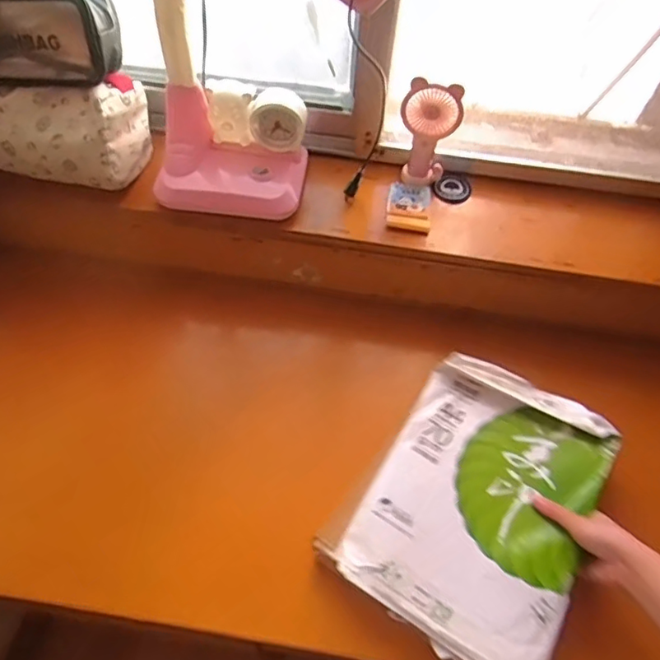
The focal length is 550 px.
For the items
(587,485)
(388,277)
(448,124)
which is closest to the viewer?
(587,485)

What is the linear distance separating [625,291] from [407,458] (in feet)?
1.305

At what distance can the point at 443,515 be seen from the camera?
2.154 feet

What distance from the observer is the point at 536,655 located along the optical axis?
570mm

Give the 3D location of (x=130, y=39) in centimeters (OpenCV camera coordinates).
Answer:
(-38.5, -55.9, 105.7)

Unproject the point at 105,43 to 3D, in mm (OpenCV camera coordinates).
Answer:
(-291, -372, 711)

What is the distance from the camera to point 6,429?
0.841 metres

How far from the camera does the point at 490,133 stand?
1.008 meters

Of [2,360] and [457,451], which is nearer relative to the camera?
[457,451]

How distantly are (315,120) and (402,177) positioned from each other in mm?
160

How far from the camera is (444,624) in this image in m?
0.588

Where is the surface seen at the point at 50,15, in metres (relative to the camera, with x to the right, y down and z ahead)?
(-0.356, -0.401, 0.699)

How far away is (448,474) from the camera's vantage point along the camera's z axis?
692 mm

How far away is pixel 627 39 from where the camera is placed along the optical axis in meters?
0.965

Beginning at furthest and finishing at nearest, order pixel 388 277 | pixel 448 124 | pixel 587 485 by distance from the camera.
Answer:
pixel 388 277, pixel 448 124, pixel 587 485

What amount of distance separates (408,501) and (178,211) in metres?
0.505

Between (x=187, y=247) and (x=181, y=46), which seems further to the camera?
(x=187, y=247)

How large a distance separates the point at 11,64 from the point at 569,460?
0.877m

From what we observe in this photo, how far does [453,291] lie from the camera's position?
2.717 ft

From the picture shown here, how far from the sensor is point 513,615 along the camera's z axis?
1.936 ft

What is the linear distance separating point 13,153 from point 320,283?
1.522ft

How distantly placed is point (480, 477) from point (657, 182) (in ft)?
1.690

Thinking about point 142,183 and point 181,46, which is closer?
point 181,46
